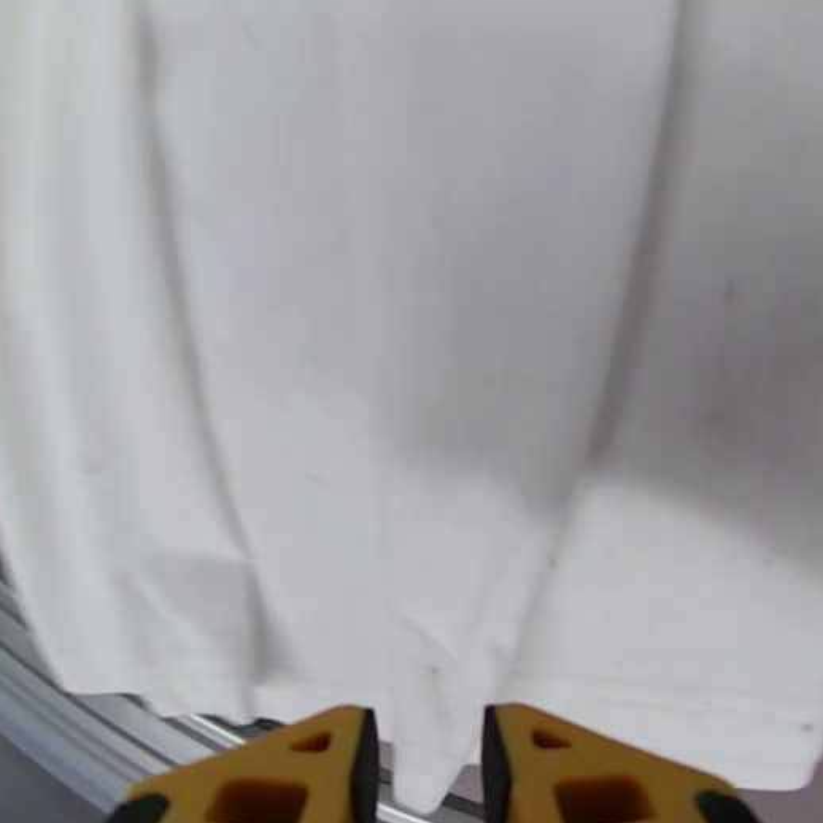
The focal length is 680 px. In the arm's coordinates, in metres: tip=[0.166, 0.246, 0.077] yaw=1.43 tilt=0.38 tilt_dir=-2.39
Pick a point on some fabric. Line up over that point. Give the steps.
Fabric: at (420, 267)
Spot straight below the gripper: (542, 539)
Offset right in the image ≈ -0.029 m
Offset up in the image ≈ 0.063 m
Image right, in the arm's axes = (cos(yaw), sin(yaw)) = (cos(1.43), sin(1.43)) = (0.140, 0.990)
Image up, in the arm's axes = (-sin(yaw), cos(yaw)) = (-0.990, 0.140)
Move = offset right × image right + offset up × image up = -0.029 × (0.140, 0.990) + 0.063 × (-0.990, 0.140) = (-0.066, -0.020) m
Goal = tip + move = (0.166, 0.246) + (-0.066, -0.020) = (0.100, 0.226) m
Length of the move = √((-0.066)² + (-0.020)²) = 0.069 m
Lined up to begin with (within 0.02 m)? 0.069 ≥ 0.02, so no
